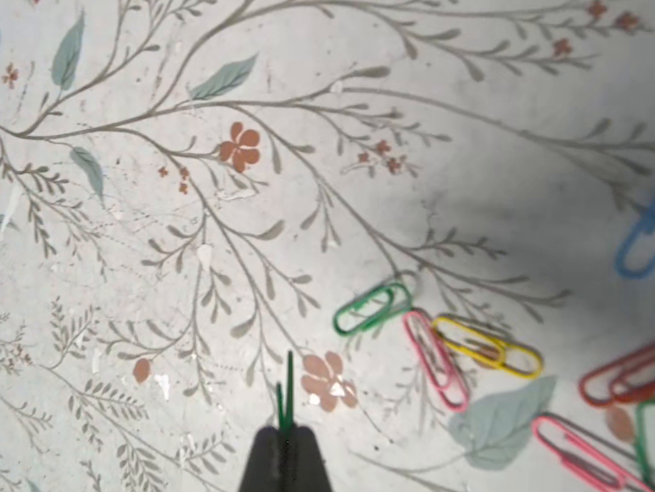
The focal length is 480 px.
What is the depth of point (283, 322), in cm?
15.7
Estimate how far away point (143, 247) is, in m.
0.184
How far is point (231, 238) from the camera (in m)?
0.165
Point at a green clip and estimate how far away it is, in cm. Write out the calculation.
Pixel: (385, 299)
Endpoints: (334, 329), (409, 290)
Span in the image = √((409 − 334)² + (329 − 290)²) = 85 px
Real span ≈ 2.6 cm
Distance from the camera = focal length × real span ÷ span in the image = 480 × 2.6 ÷ 85 = 14.7 cm
